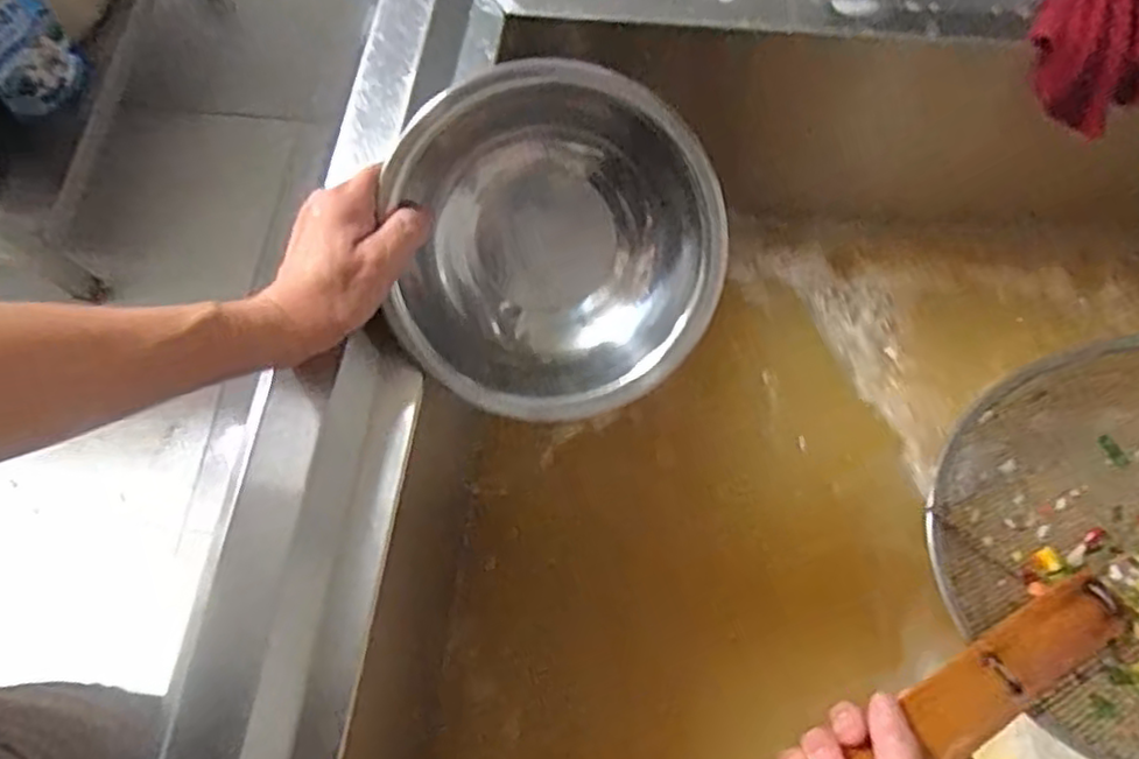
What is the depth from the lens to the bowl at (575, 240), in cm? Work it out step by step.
Edges: (547, 58), (547, 423)
Real span parallel to the image plane ≈ 20.8 cm
Apparent span = 423 - 58 = 365 px
Focal length ≈ 790 px
Distance = focal length * real span / apparent span = 790 * 20.8 / 365 = 45.0 cm
